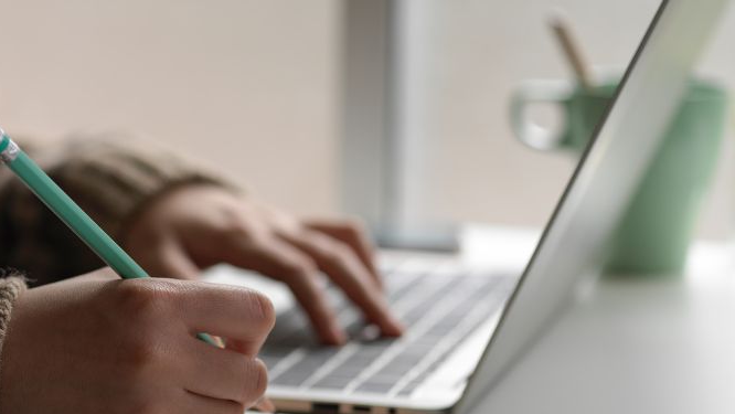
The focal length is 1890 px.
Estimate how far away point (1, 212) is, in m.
0.992
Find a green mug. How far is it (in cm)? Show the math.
Location: (662, 178)
Edges: (528, 81), (695, 218)
Size in pixels = sqrt((695 - 528)^2 + (218 - 81)^2) = 216 px
True size ≈ 11.0 cm
Depth = focal length * true size / size in pixels = 1890 * 11.0 / 216 = 96.2 cm
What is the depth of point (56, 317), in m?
0.632
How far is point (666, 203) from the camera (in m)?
0.959
